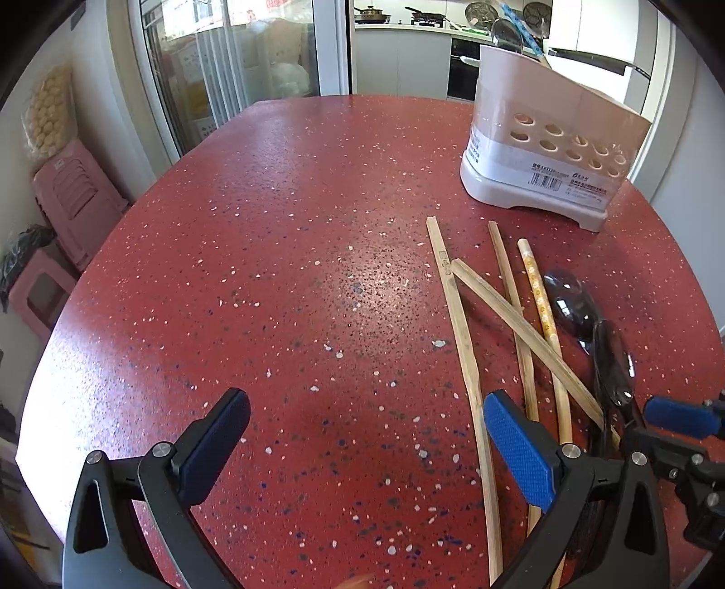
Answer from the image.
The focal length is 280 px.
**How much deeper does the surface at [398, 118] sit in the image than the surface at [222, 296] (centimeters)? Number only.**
17.6

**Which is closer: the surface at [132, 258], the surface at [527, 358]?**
surface at [527, 358]

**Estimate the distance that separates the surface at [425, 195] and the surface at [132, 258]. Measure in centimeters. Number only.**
27.3

